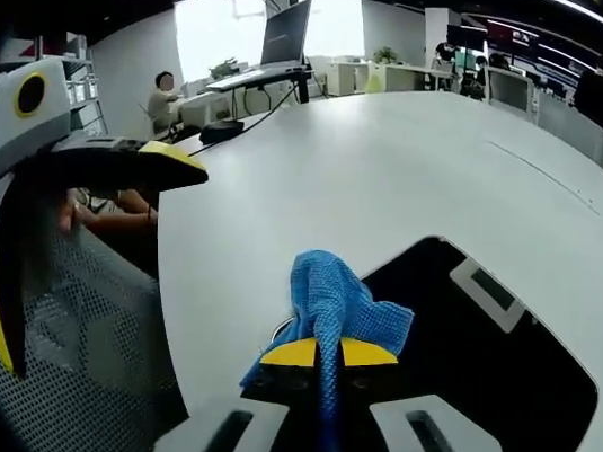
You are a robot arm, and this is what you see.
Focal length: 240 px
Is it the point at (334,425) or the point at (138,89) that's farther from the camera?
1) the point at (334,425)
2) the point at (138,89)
2
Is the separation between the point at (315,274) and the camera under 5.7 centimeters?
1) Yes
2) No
2
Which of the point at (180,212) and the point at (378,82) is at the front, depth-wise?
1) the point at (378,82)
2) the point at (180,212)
2
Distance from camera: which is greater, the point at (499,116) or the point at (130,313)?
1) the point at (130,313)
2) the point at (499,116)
2
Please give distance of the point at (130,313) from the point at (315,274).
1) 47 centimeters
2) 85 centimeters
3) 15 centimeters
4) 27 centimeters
3
